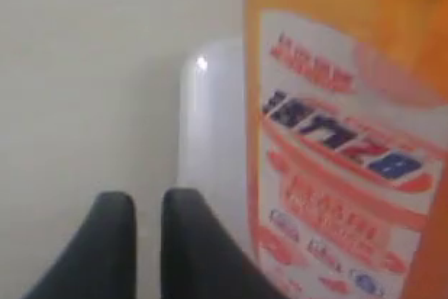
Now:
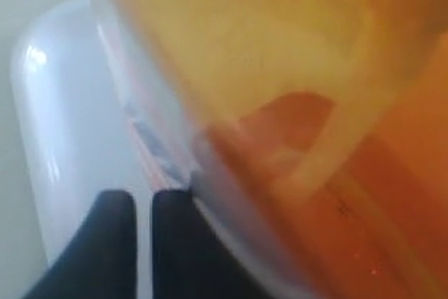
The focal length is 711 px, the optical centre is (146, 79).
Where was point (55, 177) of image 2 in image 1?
[199, 147]
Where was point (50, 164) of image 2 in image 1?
[197, 138]
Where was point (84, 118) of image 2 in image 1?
[229, 116]
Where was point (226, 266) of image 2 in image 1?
on the gripper
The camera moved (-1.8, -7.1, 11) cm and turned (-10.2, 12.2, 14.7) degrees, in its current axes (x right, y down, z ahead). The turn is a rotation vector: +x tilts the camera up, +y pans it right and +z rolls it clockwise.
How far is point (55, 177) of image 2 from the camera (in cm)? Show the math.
In image 1: (199, 147)
Lens distortion: small
Corrected for the turn = (199, 147) rotated by (10.2, -12.2, -14.7) degrees = (47, 25)
Parallax in y = 25 − 177 = -152 px
Pixels from centre = 25 − 79 = -54 px
Depth = (focal length × move down − pixels from centre × move ahead) ÷ parallax = (711 × (-7.1) − (-54) × 11) ÷ (-152) = (-5048.1 − (-594)) ÷ (-152) = -4454.1 ÷ (-152) = 29.3 cm
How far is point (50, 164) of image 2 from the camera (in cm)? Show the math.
In image 1: (197, 138)
Lens distortion: small
Corrected for the turn = (197, 138) rotated by (10.2, -12.2, -14.7) degrees = (43, 17)
Parallax in y = 17 − 164 = -147 px
Pixels from centre = 17 − 79 = -62 px
Depth = (focal length × move down − pixels from centre × move ahead) ÷ parallax = (711 × (-7.1) − (-62) × 11) ÷ (-147) = (-5048.1 − (-682)) ÷ (-147) = -4366.1 ÷ (-147) = 29.7 cm
